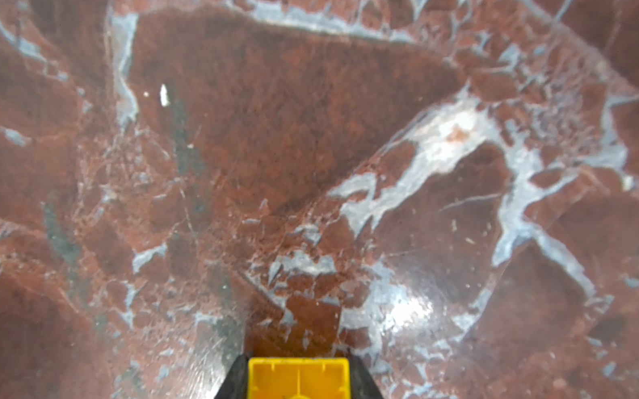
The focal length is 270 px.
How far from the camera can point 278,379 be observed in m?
0.08

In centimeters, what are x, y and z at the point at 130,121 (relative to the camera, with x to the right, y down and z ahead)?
(-5.9, -2.3, 8.1)

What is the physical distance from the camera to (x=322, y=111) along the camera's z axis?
8.4 centimetres

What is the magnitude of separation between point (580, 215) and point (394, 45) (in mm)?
75

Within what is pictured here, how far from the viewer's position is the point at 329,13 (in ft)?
0.26

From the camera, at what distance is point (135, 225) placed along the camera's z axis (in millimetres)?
85

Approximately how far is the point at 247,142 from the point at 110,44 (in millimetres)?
48

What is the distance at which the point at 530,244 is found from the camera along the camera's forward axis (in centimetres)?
9.2

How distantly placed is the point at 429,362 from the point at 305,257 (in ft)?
0.18

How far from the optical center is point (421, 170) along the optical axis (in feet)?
0.29

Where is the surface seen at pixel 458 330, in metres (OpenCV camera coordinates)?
(0.047, 0.042, 0.095)

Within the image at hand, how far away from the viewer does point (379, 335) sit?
0.09 meters

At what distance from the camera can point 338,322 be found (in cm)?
9.3

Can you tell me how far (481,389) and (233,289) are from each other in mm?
93

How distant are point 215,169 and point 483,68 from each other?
0.275 ft

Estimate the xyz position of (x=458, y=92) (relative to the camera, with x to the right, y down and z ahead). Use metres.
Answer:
(0.040, -0.029, 0.085)

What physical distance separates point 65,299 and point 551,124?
0.17 m

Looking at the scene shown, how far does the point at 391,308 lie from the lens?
0.305ft
